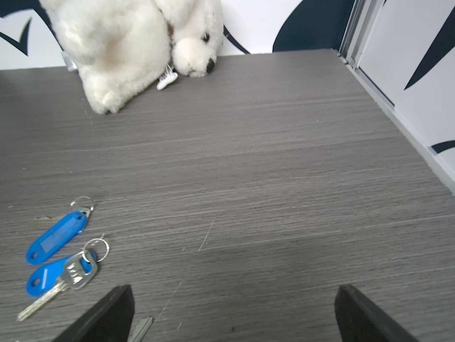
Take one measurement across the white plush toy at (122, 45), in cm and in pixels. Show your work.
Physical span ≈ 21.2 cm
Edges: (60, 45), (220, 45)
Span in the image = 220 - 60 = 160 px
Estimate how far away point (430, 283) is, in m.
0.167
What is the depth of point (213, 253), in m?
0.179
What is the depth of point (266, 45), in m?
0.416
